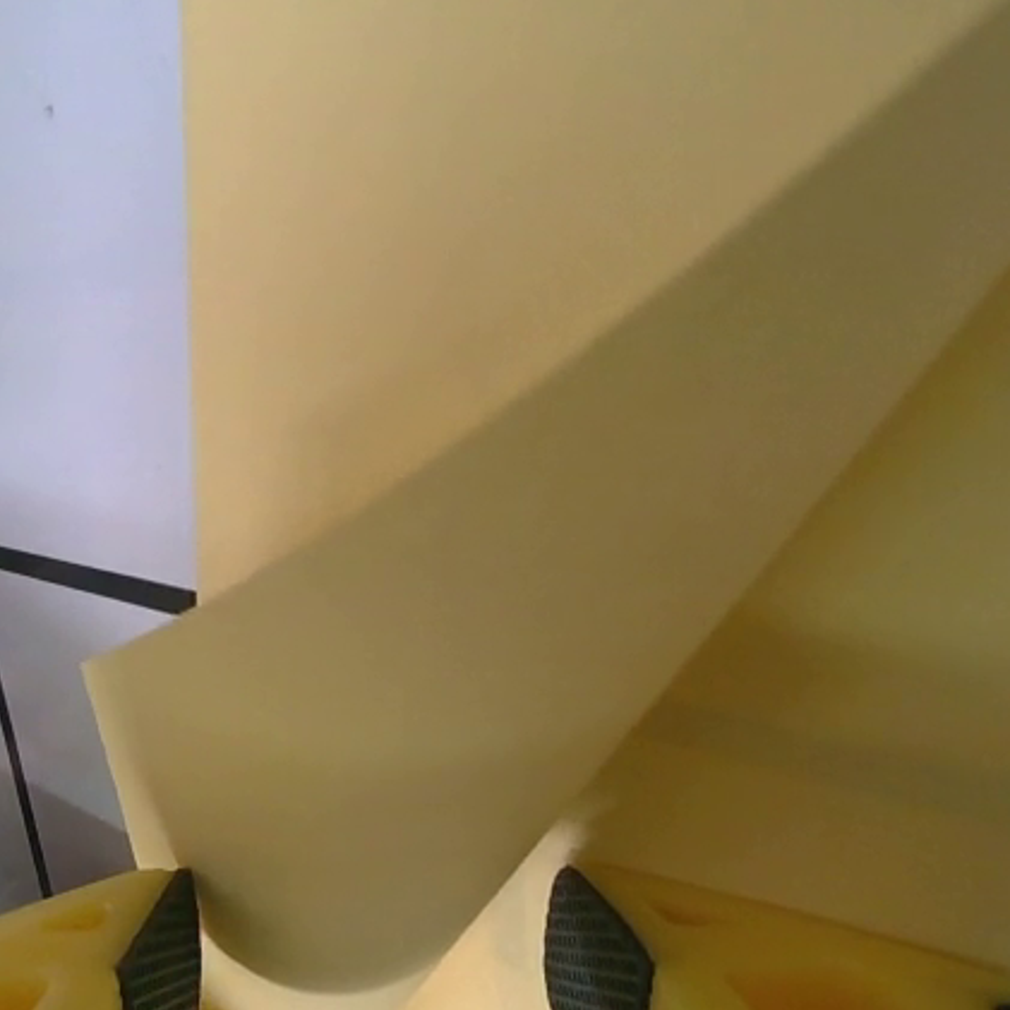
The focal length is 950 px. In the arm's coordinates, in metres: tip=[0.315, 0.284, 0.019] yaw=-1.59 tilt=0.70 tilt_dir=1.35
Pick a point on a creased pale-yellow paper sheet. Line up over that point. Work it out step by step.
Creased pale-yellow paper sheet: at (361, 732)
Spot straight below the gripper: (409, 892)
Gap right in the picture ≈ -0.003 m
Gap up in the picture ≈ 0.018 m
Picture right, in the arm's axes = (cos(yaw), sin(yaw)) = (cos(-1.59), sin(-1.59)) = (-0.019, -1.000)
Picture up, in the arm's axes = (-sin(yaw), cos(yaw)) = (1.000, -0.019)
Move = gap right × picture right + gap up × picture up = -0.003 × (-0.019, -1.000) + 0.018 × (1.000, -0.019) = (0.018, 0.003) m
Goal = tip + move = (0.315, 0.284) + (0.018, 0.003) = (0.333, 0.287) m
Length of the move = √(0.018² + 0.003²) = 0.018 m
Lined up already (within 0.02 m)? 0.018 < 0.02, so yes
